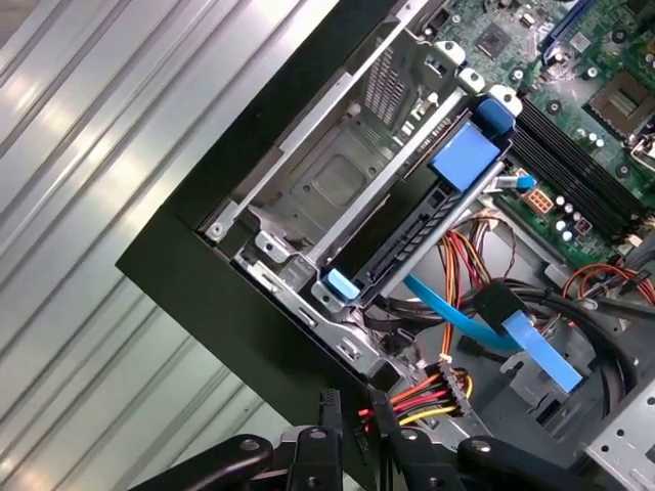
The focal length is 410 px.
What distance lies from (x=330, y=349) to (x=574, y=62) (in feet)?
1.018

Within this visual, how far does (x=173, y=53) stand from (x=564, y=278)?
0.382 metres

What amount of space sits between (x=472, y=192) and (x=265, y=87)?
0.358 ft

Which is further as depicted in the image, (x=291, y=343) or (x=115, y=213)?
(x=115, y=213)

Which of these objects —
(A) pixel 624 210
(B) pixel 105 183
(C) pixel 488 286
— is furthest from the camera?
(B) pixel 105 183

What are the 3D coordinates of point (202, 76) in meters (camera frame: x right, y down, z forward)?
(-0.109, -0.151, 0.348)

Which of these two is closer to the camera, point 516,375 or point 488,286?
point 488,286

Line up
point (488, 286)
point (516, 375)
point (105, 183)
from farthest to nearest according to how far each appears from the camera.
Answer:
point (105, 183)
point (516, 375)
point (488, 286)

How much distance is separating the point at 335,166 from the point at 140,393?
0.266 meters

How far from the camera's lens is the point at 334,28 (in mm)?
171

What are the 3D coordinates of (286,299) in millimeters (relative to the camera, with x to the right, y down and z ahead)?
(-19, 22, 182)

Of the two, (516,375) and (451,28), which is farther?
(451,28)

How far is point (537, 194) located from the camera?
0.318m

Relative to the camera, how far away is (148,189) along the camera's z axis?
35.4 cm

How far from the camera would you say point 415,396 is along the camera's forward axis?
178 mm

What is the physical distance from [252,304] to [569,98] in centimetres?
30.7

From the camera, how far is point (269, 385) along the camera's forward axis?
0.179 metres

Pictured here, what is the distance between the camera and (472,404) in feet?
1.140

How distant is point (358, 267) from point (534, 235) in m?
0.210

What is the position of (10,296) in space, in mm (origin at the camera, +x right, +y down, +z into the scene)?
(-286, 41, 362)

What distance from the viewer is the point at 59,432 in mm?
365

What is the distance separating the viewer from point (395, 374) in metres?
0.182

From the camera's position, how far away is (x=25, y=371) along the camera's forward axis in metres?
0.364
